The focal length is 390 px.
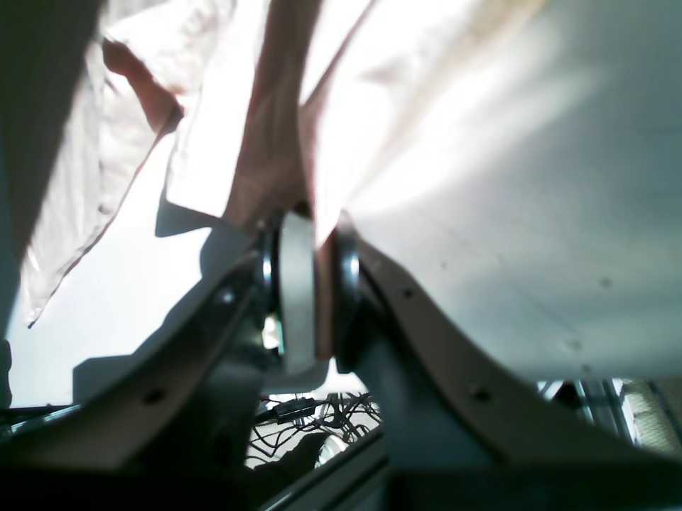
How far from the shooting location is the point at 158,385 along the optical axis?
59 millimetres

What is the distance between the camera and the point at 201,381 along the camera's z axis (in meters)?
0.06

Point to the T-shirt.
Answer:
(261, 141)

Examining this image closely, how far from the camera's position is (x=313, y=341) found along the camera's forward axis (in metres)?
0.10

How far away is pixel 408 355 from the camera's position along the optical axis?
7.0 centimetres

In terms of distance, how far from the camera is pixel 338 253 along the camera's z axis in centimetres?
9.6

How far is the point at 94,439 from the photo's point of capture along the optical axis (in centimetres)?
4.8

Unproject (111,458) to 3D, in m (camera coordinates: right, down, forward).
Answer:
(-0.028, 0.024, 0.045)

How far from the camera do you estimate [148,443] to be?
48 millimetres

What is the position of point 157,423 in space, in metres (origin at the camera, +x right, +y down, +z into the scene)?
(-0.025, 0.023, 0.051)

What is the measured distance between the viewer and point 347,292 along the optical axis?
3.69 inches
